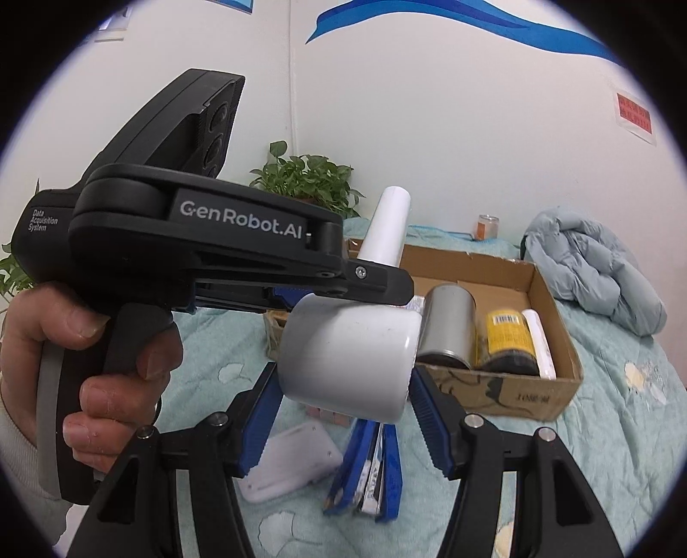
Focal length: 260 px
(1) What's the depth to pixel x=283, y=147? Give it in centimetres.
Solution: about 106 centimetres
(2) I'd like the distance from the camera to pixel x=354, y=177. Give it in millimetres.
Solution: about 1155 millimetres
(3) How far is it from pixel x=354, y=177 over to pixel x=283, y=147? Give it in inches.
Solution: about 14 inches
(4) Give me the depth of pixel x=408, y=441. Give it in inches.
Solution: about 10 inches
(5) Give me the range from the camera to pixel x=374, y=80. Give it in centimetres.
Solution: about 89 centimetres
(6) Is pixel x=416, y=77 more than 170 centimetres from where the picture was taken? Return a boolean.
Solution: false
